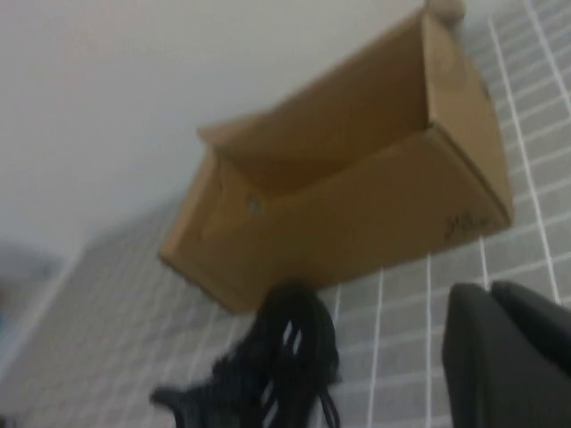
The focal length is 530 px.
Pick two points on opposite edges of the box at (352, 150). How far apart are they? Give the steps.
True span ≈ 34.0 cm
Opposite edges: (182, 204), (493, 107)
Span in pixels = sqrt((493 - 182)^2 + (204 - 107)^2) = 326 px
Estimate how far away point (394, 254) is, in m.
0.492
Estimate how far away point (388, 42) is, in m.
0.559
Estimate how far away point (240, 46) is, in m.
0.811
